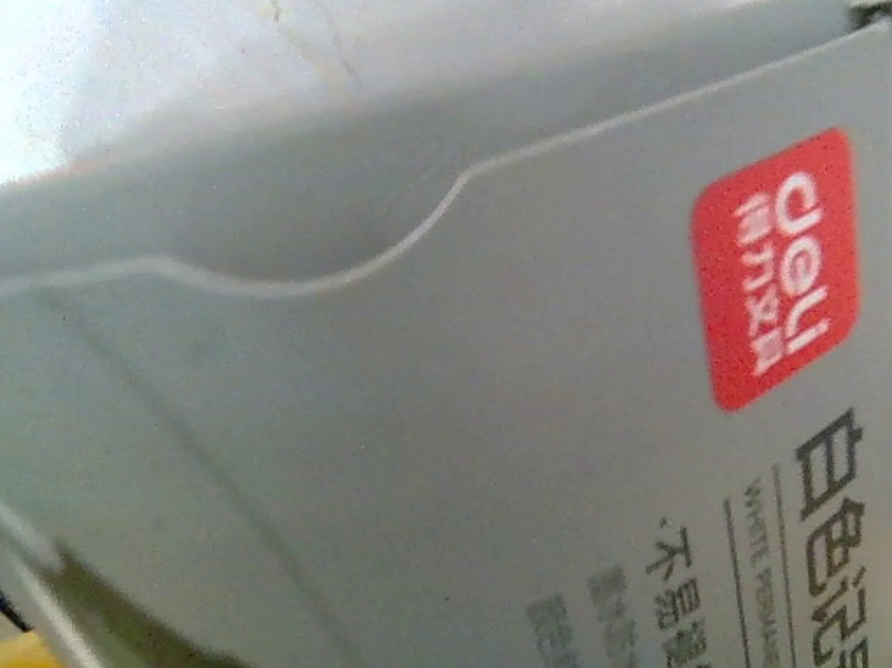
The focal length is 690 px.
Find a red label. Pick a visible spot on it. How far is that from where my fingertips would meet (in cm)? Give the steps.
Where the fingertips would meet: at (552, 615), depth ~ 9.4 cm
Red label: at (771, 223), depth ~ 5.4 cm
Ahead = object depth - fingertip depth = 5.4 - 9.4 = -4.0 cm
Right of the fingertips ~ 1.6 cm
Down from the fingertips ~ -4.5 cm
Total distance = sqrt(ahead**2 + right**2 + down**2) = sqrt((-4.0)**2 + 1.6**2 + (-4.5)**2) = 6.2 cm
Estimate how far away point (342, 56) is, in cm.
7.2
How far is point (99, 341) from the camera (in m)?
0.045
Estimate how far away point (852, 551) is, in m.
0.067
